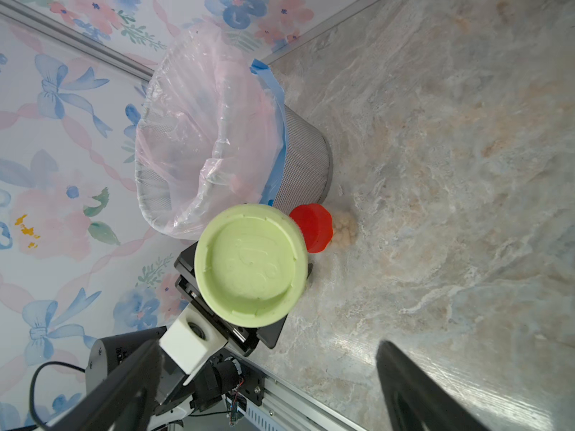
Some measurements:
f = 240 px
Is the red lid located at [312, 217] within reach for the gripper fingertips if they can only go 66 centimeters in a straight line?
Answer:
yep
Is the pale green round screw lid located at [252, 256] aligned with the gripper to within 4 centimeters, going by the line the gripper points along?
Answer:
yep
Does the pale green round screw lid located at [252, 256] lie farther from the camera than the red lid located at [312, 217], or closer to it?
Answer:
closer
